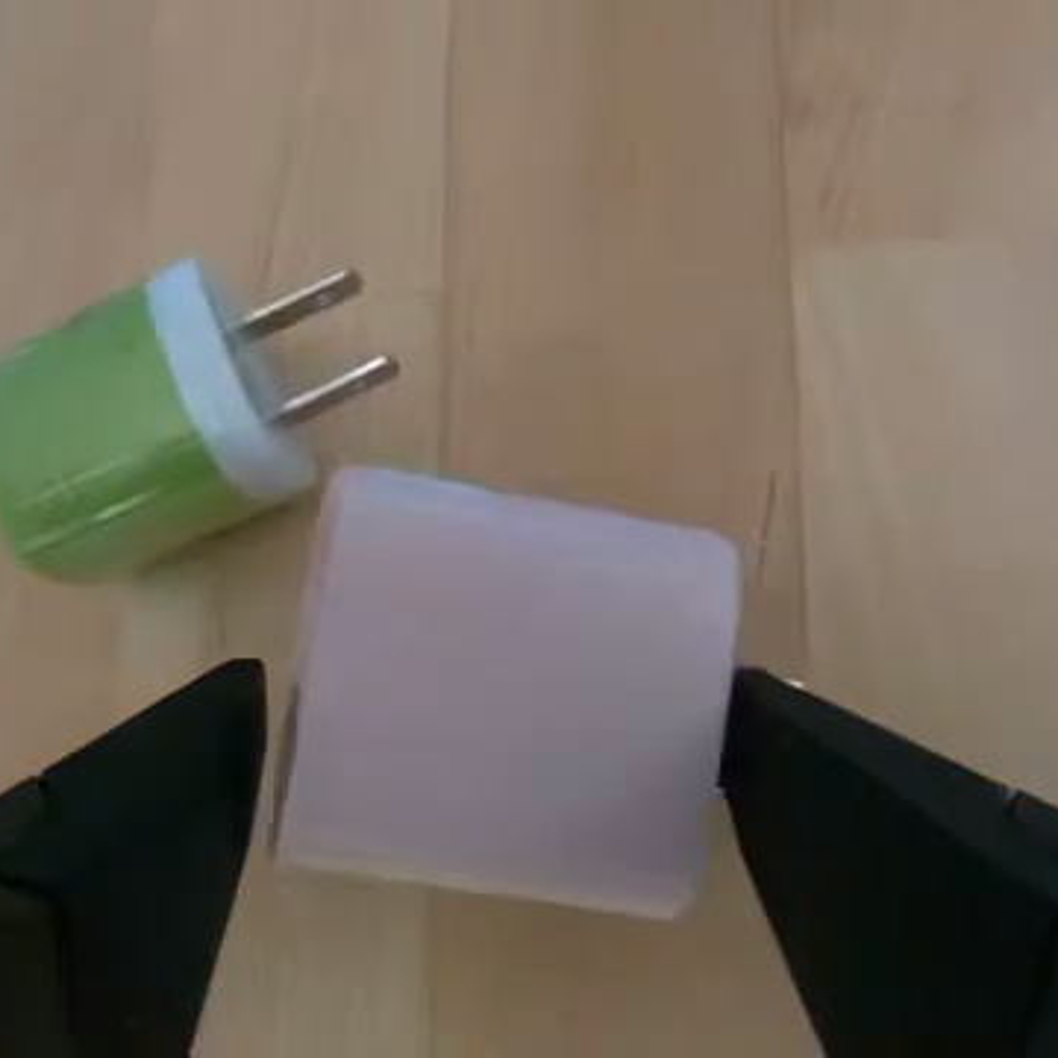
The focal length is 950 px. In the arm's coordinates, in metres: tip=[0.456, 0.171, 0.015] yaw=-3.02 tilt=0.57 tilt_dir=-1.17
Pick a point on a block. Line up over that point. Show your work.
Block: at (509, 683)
Spot straight below the gripper: (487, 704)
Error right in the picture ≈ 0.003 m
Error up in the picture ≈ 0.002 m
Picture right, in the arm's axes = (cos(yaw), sin(yaw)) = (cos(-3.02), sin(-3.02)) = (-0.993, -0.121)
Picture up, in the arm's axes = (-sin(yaw), cos(yaw)) = (0.121, -0.993)
Move = error right · picture right + error up · picture up = 0.003 · (-0.993, -0.121) + 0.002 · (0.121, -0.993) = (-0.003, -0.002) m
Target = tip + move = (0.456, 0.171) + (-0.003, -0.002) = (0.453, 0.169) m
Distance to move = √((-0.003)² + (-0.002)²) = 0.004 m
Lined up already (within 0.02 m)? 0.004 < 0.02, so yes
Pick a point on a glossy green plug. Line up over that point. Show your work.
Glossy green plug: at (113, 439)
Spot straight below the gripper: (487, 704)
Error right in the picture ≈ -0.042 m
Error up in the picture ≈ 0.030 m
Picture right, in the arm's axes = (cos(yaw), sin(yaw)) = (cos(-3.02), sin(-3.02)) = (-0.993, -0.121)
Picture up, in the arm's axes = (-sin(yaw), cos(yaw)) = (0.121, -0.993)
Move = error right · picture right + error up · picture up = -0.042 · (-0.993, -0.121) + 0.030 · (0.121, -0.993) = (0.045, -0.025) m
Target = tip + move = (0.456, 0.171) + (0.045, -0.025) = (0.501, 0.146) m
Distance to move = √(0.045² + (-0.025)²) = 0.051 m
Lined up already (within 0.02 m)? 0.051 ≥ 0.02, so no
